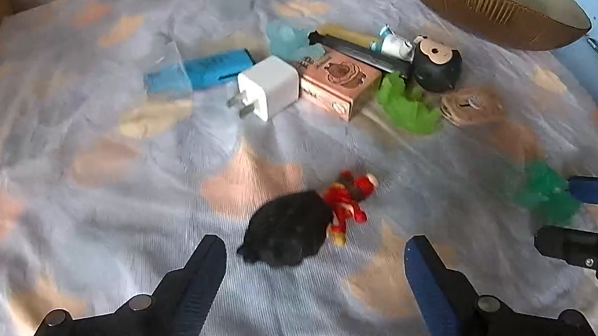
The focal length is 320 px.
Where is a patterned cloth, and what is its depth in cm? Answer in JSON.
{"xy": [68, 188], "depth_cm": 15.1}
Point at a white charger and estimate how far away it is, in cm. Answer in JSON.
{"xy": [268, 87], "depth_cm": 17.6}
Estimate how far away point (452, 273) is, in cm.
8.7
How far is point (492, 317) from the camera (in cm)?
6.5
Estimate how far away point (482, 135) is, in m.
0.195
